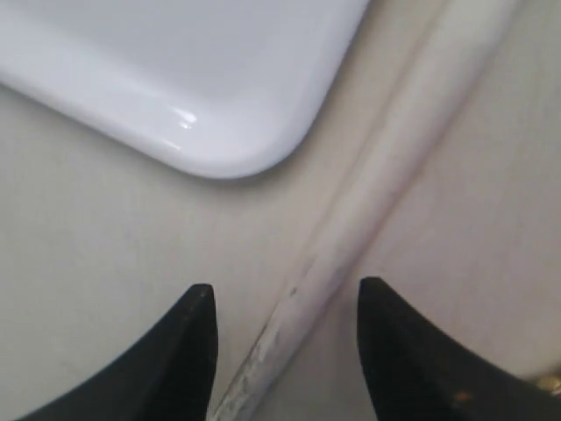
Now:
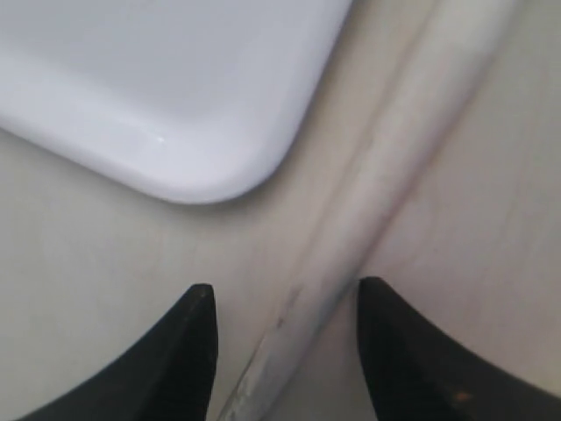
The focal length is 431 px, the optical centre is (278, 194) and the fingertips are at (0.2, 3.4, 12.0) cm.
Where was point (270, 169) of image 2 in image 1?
[289, 148]
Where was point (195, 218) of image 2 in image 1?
[217, 192]
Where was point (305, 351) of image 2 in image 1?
[315, 319]
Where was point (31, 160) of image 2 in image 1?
[68, 134]
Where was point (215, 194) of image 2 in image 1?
[236, 170]
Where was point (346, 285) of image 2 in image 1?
[356, 257]
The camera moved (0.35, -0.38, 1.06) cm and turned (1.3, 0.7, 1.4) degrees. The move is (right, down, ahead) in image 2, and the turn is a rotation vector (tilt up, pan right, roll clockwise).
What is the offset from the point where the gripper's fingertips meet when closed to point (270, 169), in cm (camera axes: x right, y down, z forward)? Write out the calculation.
In image 1: (289, 148)
Lens distortion: small
Corrected for the turn = (289, 148) rotated by (-1.3, -0.7, -1.4) degrees = (283, 158)
Shift in x = 283 - 270 = 13 px
Pixels from centre = 283 - 278 = 5 px
Depth = (focal length · move right - pixels from centre · move ahead) / shift = (431 · 0.35 - 5 · 1.06) / 13 = (150.85 - 5.3) / 13 = 145.55 / 13 = 11.2 cm
Right of the camera = (x - centre x) · depth / focal length = (270 - 278) · 11.2 / 431 = -0.2 cm
Down from the camera = (y - centre y) · depth / focal length = (169 - 194) · 11.2 / 431 = -0.6 cm
From the fingertips = (right, down, depth) - fingertips = (-0.2, -0.6, 11.2) - (0.2, 3.4, 12.0) = (-0.4, -4.0, -0.8) cm
Would the fingertips close on that exact spot? no
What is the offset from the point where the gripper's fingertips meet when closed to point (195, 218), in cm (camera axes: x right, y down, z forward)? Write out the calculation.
In image 1: (217, 192)
Lens distortion: small
Corrected for the turn = (217, 192) rotated by (-1.3, -0.7, -1.4) degrees = (212, 203)
Shift in x = 212 - 195 = 17 px
Pixels from centre = 212 - 278 = -66 px
Depth = (focal length · move right - pixels from centre · move ahead) / shift = (431 · 0.35 - (-66) · 1.06) / 17 = (150.85 - (-69.96)) / 17 = 220.81 / 17 = 13.0 cm
Right of the camera = (x - centre x) · depth / focal length = (195 - 278) · 13.0 / 431 = -2.5 cm
Down from the camera = (y - centre y) · depth / focal length = (218 - 194) · 13.0 / 431 = 0.7 cm
From the fingertips = (right, down, depth) - fingertips = (-2.5, 0.7, 13.0) - (0.2, 3.4, 12.0) = (-2.7, -2.7, 1.0) cm
Would the fingertips close on that exact spot? no
